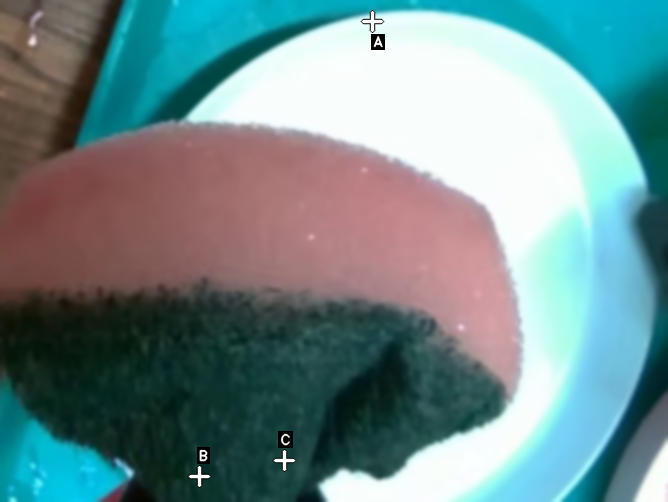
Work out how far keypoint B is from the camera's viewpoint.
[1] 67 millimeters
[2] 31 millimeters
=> [1]
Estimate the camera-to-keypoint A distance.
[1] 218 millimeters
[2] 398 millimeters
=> [1]
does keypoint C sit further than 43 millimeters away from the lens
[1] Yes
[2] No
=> [1]
